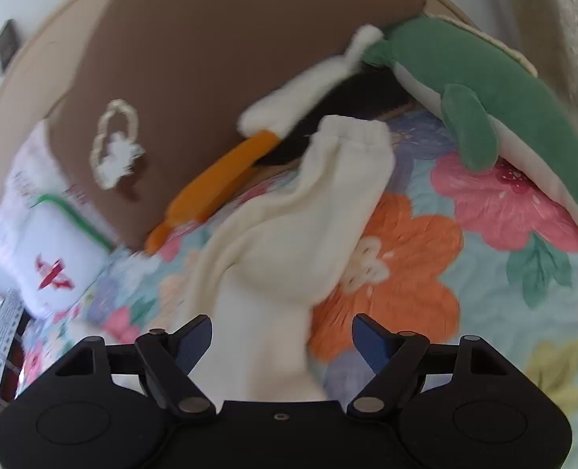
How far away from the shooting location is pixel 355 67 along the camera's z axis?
0.311 m

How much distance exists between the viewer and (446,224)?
0.708 ft

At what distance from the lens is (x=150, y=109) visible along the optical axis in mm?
346

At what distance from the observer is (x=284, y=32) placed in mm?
295

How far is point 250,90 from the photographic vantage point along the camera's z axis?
0.336 m

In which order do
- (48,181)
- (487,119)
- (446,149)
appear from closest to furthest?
1. (487,119)
2. (446,149)
3. (48,181)

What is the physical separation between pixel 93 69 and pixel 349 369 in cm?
52.5

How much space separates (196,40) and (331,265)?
316 millimetres

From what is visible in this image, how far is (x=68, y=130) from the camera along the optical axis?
1.338 feet

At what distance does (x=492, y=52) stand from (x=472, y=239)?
17.3 cm

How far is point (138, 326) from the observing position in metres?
0.375

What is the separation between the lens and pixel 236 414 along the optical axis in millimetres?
53

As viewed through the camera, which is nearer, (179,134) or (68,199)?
(179,134)

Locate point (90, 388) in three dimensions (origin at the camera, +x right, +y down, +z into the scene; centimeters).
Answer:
(-4.7, 3.6, 5.1)

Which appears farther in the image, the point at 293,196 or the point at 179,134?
the point at 179,134

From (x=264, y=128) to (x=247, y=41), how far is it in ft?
0.378

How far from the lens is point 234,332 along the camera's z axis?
8.05 inches

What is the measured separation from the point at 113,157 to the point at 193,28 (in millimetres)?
227

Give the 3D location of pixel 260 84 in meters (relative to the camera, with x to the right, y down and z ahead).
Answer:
(-0.034, -0.186, 0.332)

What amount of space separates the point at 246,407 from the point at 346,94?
1.176 ft

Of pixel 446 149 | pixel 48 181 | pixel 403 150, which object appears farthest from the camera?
pixel 48 181

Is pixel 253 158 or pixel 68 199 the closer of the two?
pixel 253 158

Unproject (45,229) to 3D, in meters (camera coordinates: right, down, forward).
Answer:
(-0.541, -0.020, 0.495)
